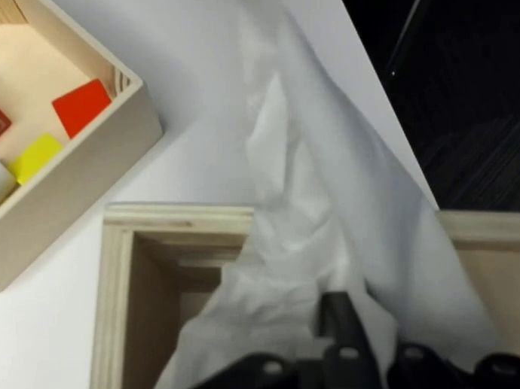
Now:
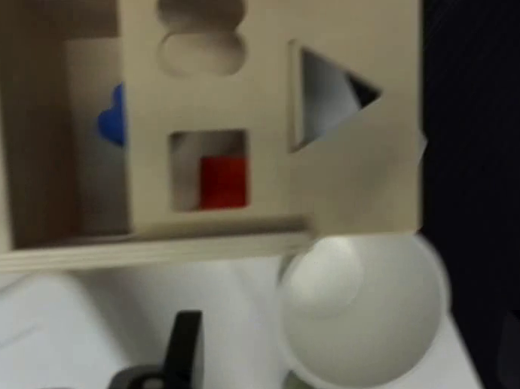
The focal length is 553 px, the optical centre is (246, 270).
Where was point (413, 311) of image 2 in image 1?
out of view
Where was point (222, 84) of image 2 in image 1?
out of view
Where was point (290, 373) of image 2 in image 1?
out of view
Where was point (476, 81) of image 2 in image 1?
out of view
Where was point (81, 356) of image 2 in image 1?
out of view
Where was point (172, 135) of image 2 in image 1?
out of view
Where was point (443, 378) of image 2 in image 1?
out of view
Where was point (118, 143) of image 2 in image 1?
out of view
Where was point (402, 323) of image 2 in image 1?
out of view
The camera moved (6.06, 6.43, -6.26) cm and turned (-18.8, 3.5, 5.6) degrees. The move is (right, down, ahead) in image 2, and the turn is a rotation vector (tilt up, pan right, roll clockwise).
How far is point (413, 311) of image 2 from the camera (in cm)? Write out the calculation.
Same point in image 1: out of view, so can't triangulate
Depth: about 29.9 cm
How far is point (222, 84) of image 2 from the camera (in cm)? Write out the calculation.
Same point in image 1: out of view, so can't triangulate
Depth: about 24.4 cm
